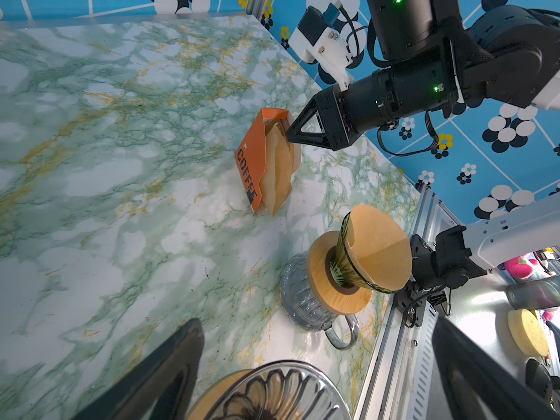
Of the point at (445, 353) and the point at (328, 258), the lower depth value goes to the point at (445, 353).
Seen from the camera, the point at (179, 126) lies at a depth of 17in.
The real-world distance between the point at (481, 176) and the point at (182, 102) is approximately 29in.
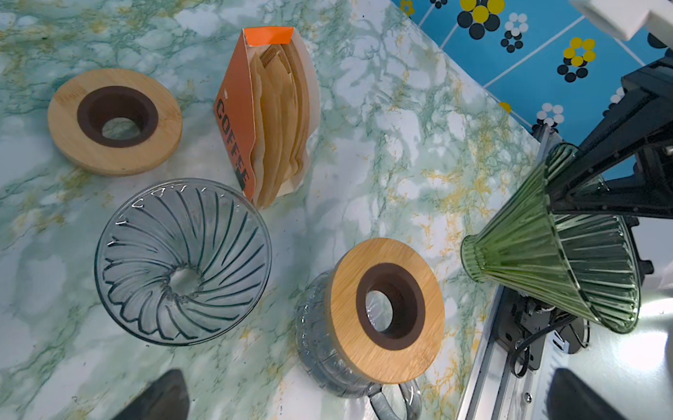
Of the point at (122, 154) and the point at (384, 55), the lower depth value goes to the point at (122, 154).
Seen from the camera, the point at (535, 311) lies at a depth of 18in.
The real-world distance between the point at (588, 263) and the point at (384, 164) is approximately 11in.
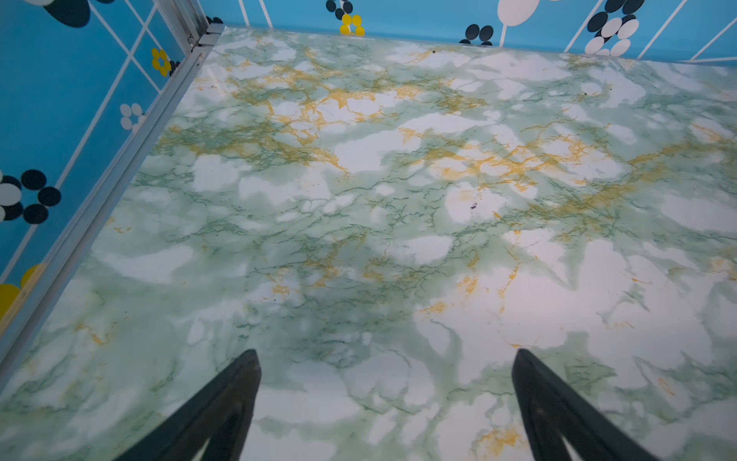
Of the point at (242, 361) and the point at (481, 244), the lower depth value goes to the point at (242, 361).
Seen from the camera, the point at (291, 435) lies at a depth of 7in.
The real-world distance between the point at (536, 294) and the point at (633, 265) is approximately 4in.
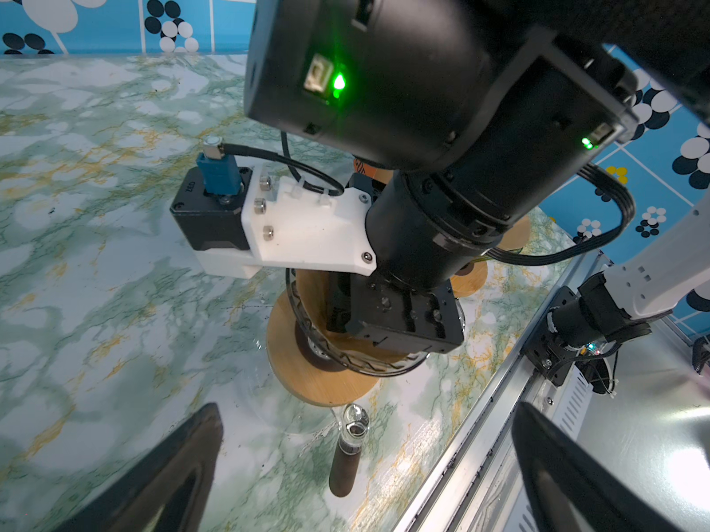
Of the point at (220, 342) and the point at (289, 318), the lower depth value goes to the point at (289, 318).
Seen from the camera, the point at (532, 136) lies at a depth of 4in.
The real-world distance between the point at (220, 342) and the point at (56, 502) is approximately 6in.
